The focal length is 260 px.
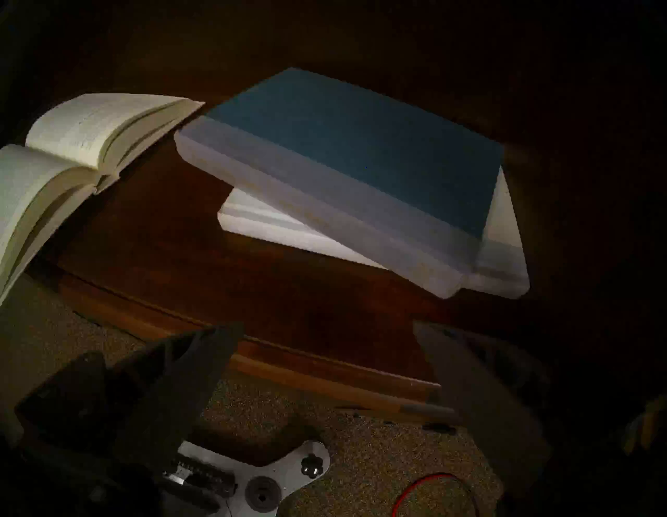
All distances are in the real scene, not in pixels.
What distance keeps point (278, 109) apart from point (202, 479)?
0.863 metres

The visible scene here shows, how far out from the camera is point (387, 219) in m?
0.155

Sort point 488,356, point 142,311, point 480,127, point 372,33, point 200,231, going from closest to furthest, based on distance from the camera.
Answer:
point 488,356 → point 142,311 → point 200,231 → point 372,33 → point 480,127

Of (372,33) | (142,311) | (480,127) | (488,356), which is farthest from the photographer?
(480,127)

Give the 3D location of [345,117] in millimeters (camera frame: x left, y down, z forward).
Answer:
(-14, -120, 210)

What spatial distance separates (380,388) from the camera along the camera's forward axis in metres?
0.155

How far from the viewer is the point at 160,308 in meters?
0.166

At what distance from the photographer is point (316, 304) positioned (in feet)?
0.573

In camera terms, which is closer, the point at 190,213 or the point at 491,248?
the point at 491,248

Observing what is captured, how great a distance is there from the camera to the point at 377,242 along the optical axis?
0.158m

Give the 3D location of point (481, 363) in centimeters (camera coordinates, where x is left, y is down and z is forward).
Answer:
(-4.6, 3.2, 7.0)

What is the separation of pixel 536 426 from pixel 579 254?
0.122 m

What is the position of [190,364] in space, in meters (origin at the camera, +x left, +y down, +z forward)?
(0.043, 0.033, 0.073)

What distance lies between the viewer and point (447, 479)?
2.211 ft

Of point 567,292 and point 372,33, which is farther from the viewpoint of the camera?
point 372,33

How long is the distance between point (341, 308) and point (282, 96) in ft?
0.658

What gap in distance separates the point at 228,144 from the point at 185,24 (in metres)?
0.226

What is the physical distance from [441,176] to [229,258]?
0.556 ft

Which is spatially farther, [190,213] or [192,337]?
[190,213]

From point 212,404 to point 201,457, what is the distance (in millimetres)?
182

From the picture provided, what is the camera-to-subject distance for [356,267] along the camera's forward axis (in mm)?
191

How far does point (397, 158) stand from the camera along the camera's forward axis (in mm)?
185

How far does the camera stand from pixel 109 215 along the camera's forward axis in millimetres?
203
